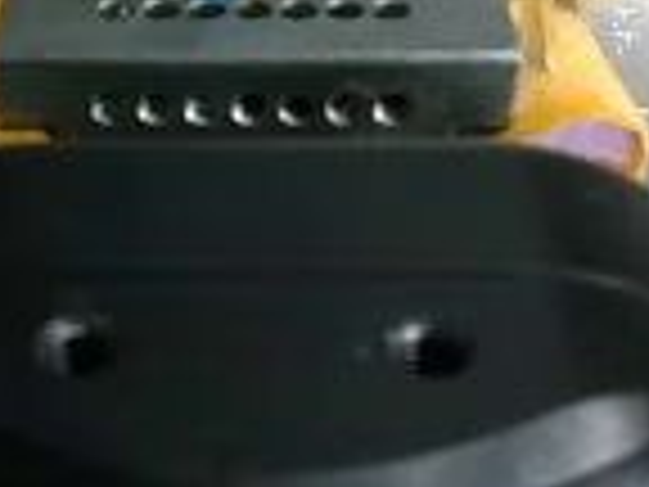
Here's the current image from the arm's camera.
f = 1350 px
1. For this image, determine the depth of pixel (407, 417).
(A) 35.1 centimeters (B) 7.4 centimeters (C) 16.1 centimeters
(B) 7.4 centimeters
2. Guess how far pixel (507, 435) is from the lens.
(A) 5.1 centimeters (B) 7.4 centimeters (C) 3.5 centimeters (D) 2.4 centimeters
(B) 7.4 centimeters
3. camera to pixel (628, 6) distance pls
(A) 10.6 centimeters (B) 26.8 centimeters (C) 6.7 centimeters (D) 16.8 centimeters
(B) 26.8 centimeters
